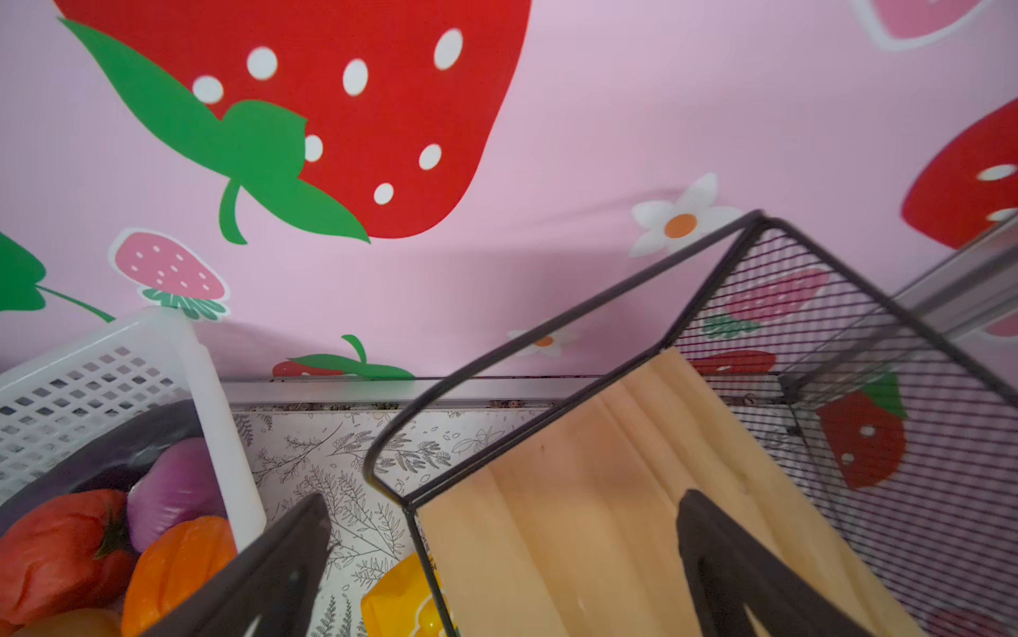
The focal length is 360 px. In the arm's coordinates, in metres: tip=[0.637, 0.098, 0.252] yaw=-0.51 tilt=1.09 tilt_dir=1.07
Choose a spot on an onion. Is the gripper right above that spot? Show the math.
Onion: pixel (175, 494)
Where the gripper would land: (500, 539)
Gap right in the picture ~ -0.225 m
Gap up in the picture ~ 0.033 m
Picture right, in the arm's axes = (cos(yaw), sin(yaw)) = (cos(-0.51), sin(-0.51)) = (0.873, -0.488)
Picture up, in the arm's axes = (-sin(yaw), cos(yaw)) = (0.488, 0.873)
Move = gap right * picture right + gap up * picture up = -0.225 * (0.873, -0.488) + 0.033 * (0.488, 0.873) = (-0.180, 0.139) m
New position = tip + move = (0.637, 0.098) + (-0.180, 0.139) = (0.457, 0.237) m
Distance to move = sqrt((-0.180)**2 + 0.139**2) = 0.227 m
Lined up (within 0.02 m)? 0.227 >= 0.02, so no
